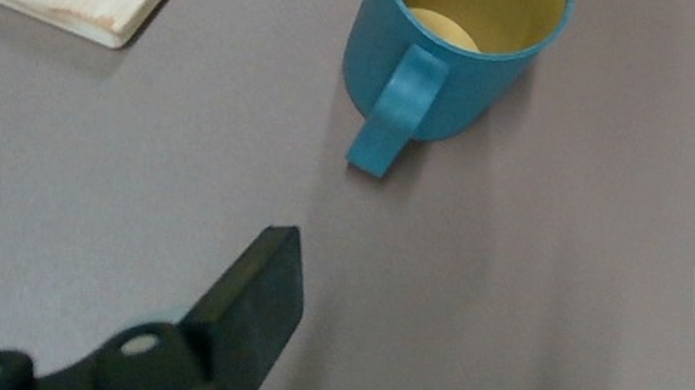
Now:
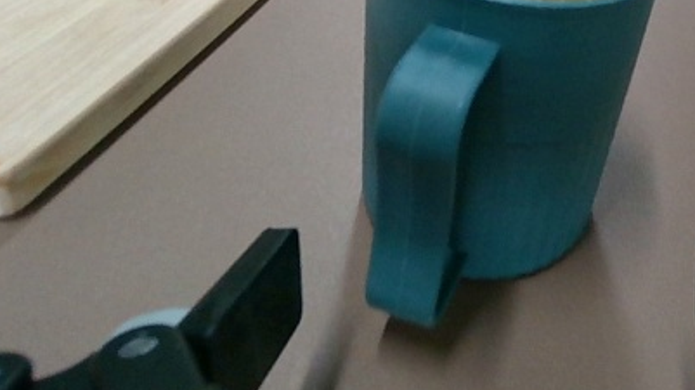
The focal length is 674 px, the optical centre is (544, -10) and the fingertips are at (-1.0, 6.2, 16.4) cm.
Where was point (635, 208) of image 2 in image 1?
[514, 99]
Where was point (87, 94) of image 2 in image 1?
out of view
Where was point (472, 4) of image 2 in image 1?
[439, 46]
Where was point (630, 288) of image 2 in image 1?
[497, 155]
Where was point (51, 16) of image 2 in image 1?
out of view
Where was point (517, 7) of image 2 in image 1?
[466, 55]
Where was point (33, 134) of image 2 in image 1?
out of view
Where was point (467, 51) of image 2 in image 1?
[432, 69]
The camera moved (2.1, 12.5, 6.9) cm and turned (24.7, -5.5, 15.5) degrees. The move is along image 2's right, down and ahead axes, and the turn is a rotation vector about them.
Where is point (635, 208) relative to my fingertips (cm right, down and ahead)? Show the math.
Match in image 1: (514, 99)
Lens distortion: small
Corrected for the turn = (514, 99) rotated by (-24.7, 5.5, -15.5) degrees = (660, 435)
Disparity in y = 435 − 208 = 227 px
Pixels from centre = 435 − (-10) = 445 px
Depth = (focal length × move down − pixels from centre × move ahead) / disparity = (674 × 12.5 − 445 × 6.9) / 227 = (8425 − 3070.5) / 227 = 5354.5 / 227 = 23.6 cm
Right of the camera = (x − centre x) × depth / focal length = (635 − 544) × 23.6 / 674 = 3.2 cm
Down from the camera = (y − centre y) × depth / focal length = (208 − (-10)) × 23.6 / 674 = 7.6 cm
Offset = (right, down, depth) − fingertips = (3.2, 7.6, 23.6) − (-1.0, 6.2, 16.4) = (4.2, 1.4, 7.2) cm
Would the fingertips close on that exact spot? no
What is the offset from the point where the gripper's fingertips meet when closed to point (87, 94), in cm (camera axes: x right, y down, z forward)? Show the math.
Match in image 1: out of view, so can't triangulate
Depth ≈ 21.1 cm
Right of the camera ≈ -14.5 cm
Down from the camera ≈ 3.3 cm
Offset = (right, down, depth) − fingertips = (-14.5, 3.3, 21.1) − (-1.0, 6.2, 16.4) = (-13.5, -2.9, 4.7) cm
Would the fingertips close on that exact spot? no
